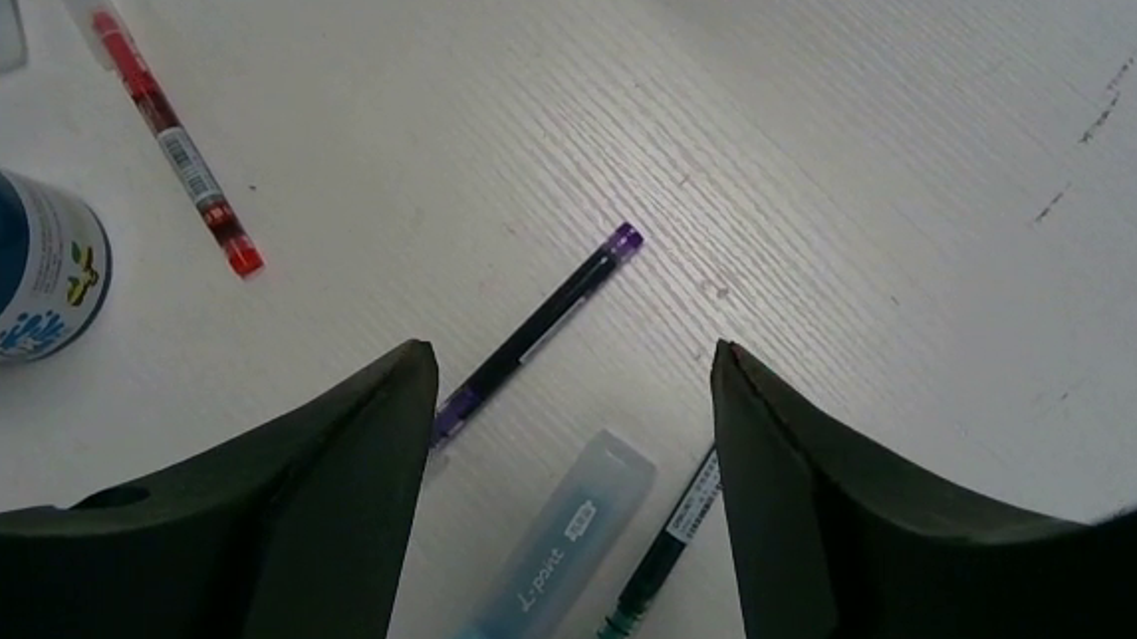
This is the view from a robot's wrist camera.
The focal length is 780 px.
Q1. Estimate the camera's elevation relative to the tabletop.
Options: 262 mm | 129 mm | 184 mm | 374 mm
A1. 262 mm

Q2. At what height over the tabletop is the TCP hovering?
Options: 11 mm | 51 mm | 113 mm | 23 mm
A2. 113 mm

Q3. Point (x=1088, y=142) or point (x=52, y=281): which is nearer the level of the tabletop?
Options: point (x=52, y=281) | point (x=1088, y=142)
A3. point (x=1088, y=142)

